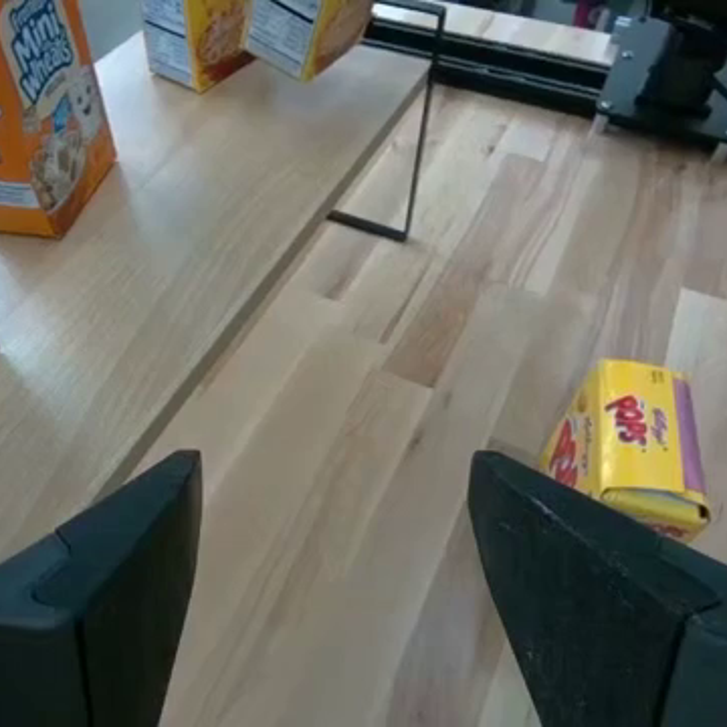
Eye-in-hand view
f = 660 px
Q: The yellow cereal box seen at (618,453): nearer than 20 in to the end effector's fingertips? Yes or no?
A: Yes.
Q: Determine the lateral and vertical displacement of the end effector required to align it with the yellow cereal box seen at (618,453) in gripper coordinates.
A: Right: 4.8 in, then down: 2.6 in.
